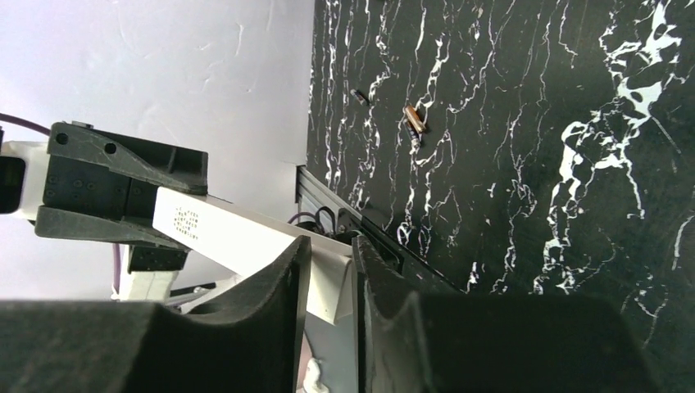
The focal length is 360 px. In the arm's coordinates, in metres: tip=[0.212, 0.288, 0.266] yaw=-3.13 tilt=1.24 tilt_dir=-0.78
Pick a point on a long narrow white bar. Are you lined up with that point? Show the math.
Long narrow white bar: at (238, 237)
Where the gripper would land, going straight down: (637, 202)
Error right in the picture ≈ -0.045 m
Error up in the picture ≈ -0.004 m
Picture right, in the arm's axes = (cos(yaw), sin(yaw)) = (cos(-3.13), sin(-3.13)) = (-1.000, -0.012)
Picture up, in the arm's axes = (-sin(yaw), cos(yaw)) = (0.012, -1.000)
Move = error right × picture right + error up × picture up = -0.045 × (-1.000, -0.012) + (-0.004) × (0.012, -1.000) = (0.045, 0.005) m
New position = tip + move = (0.212, 0.288) + (0.045, 0.005) = (0.257, 0.293) m
Length of the move = √(0.045² + 0.005²) = 0.045 m
Lined up (within 0.02 m)? 0.045 ≥ 0.02, so no
